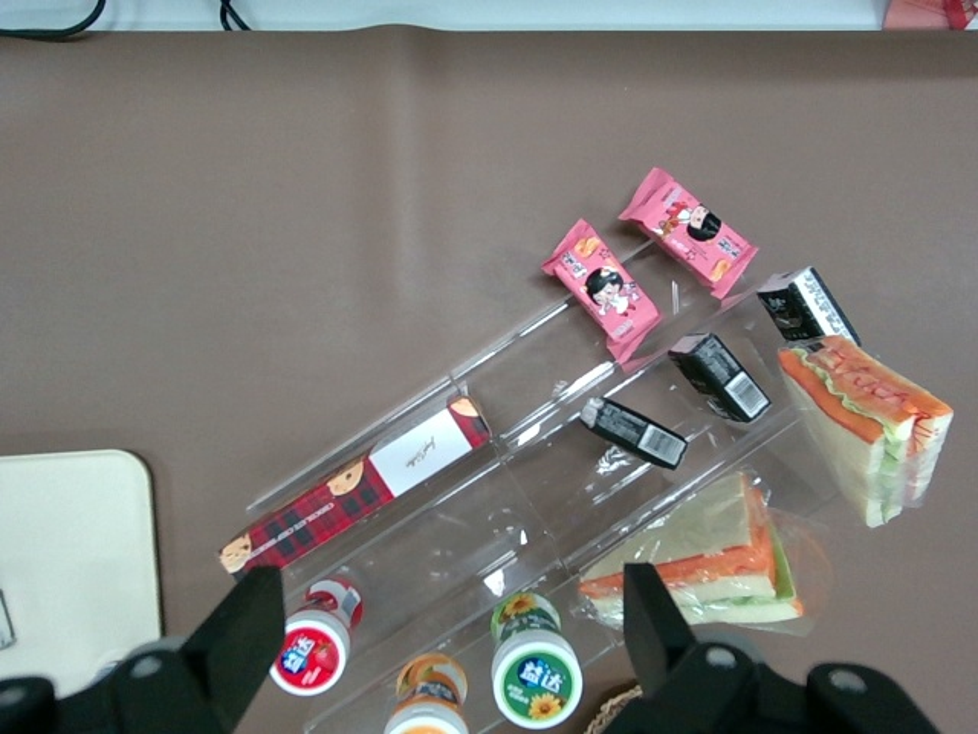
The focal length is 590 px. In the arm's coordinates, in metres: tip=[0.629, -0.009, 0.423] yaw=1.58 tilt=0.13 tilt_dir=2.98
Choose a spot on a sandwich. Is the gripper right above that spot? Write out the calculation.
Sandwich: pixel (877, 427)
Going straight down, the gripper lands at: (478, 432)
Offset right in the picture ≈ 0.239 m
Offset up in the picture ≈ 0.013 m
Picture right, in the arm's axes = (cos(yaw), sin(yaw)) = (cos(1.58), sin(1.58)) = (-0.009, 1.000)
Picture up, in the arm's axes = (-sin(yaw), cos(yaw)) = (-1.000, -0.009)
Move = offset right * picture right + offset up * picture up = 0.239 * (-0.009, 1.000) + 0.013 * (-1.000, -0.009) = (-0.015, 0.239) m
New position = tip + move = (0.629, -0.009) + (-0.015, 0.239) = (0.614, 0.230) m
Length of the move = sqrt((-0.015)^2 + 0.239^2) = 0.239 m
Lined up (within 0.02 m)? 0.239 >= 0.02, so no
